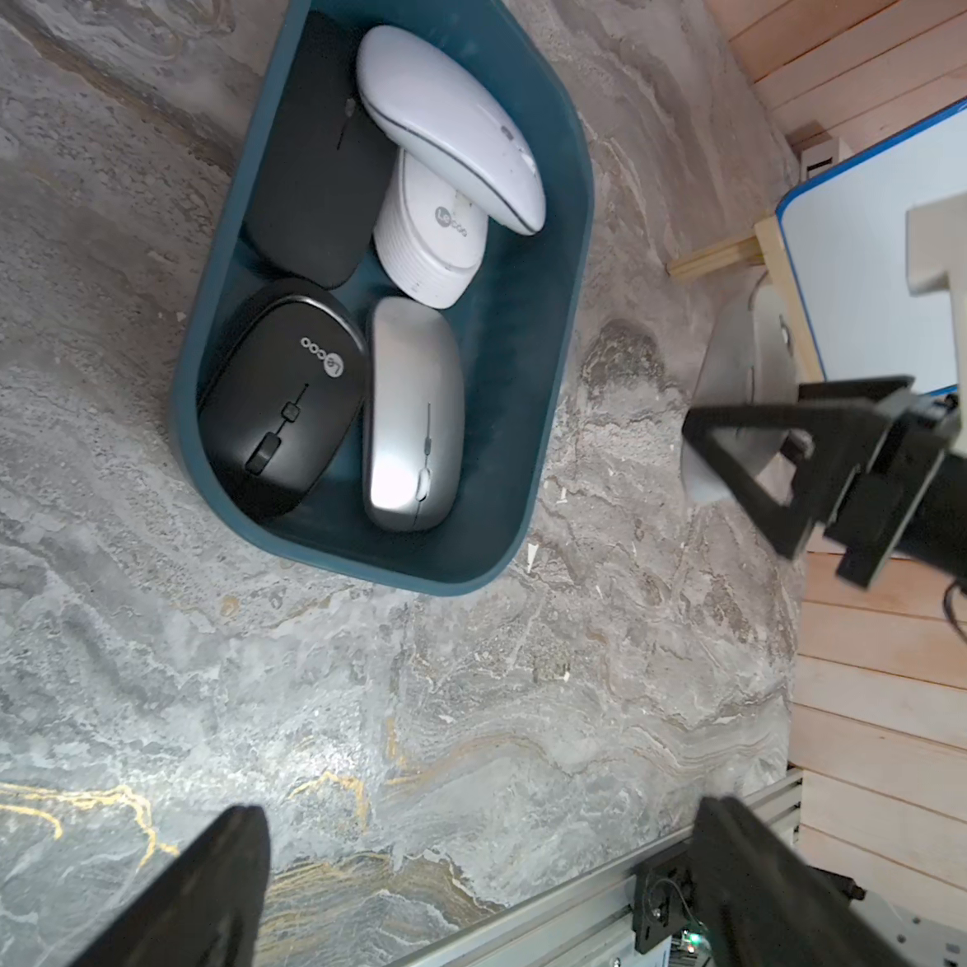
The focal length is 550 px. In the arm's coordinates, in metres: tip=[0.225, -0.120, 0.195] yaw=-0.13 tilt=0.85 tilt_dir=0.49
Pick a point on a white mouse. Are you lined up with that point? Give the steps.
White mouse: at (432, 108)
Spot straight below the gripper: (182, 633)
Error right in the image ≈ 0.086 m
Error up in the image ≈ 0.208 m
Image right, in the arm's axes = (cos(yaw), sin(yaw)) = (cos(-0.13), sin(-0.13)) = (0.992, -0.130)
Image up, in the arm's axes = (-sin(yaw), cos(yaw)) = (0.130, 0.992)
Move = error right × image right + error up × image up = 0.086 × (0.992, -0.130) + 0.208 × (0.130, 0.992) = (0.112, 0.195) m
New position = tip + move = (0.225, -0.120) + (0.112, 0.195) = (0.337, 0.075) m
Distance to move = √(0.112² + 0.195²) = 0.225 m
Lined up (within 0.02 m)? 0.225 ≥ 0.02, so no
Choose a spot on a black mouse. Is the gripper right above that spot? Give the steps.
Black mouse: at (284, 393)
Spot straight below the gripper: (182, 633)
Error right in the image ≈ 0.030 m
Error up in the image ≈ 0.091 m
Image right, in the arm's axes = (cos(yaw), sin(yaw)) = (cos(-0.13), sin(-0.13)) = (0.992, -0.130)
Image up, in the arm's axes = (-sin(yaw), cos(yaw)) = (0.130, 0.992)
Move = error right × image right + error up × image up = 0.030 × (0.992, -0.130) + 0.091 × (0.130, 0.992) = (0.042, 0.086) m
New position = tip + move = (0.225, -0.120) + (0.042, 0.086) = (0.267, -0.034) m
Distance to move = √(0.042² + 0.086²) = 0.096 m
Lined up (within 0.02 m)? 0.096 ≥ 0.02, so no
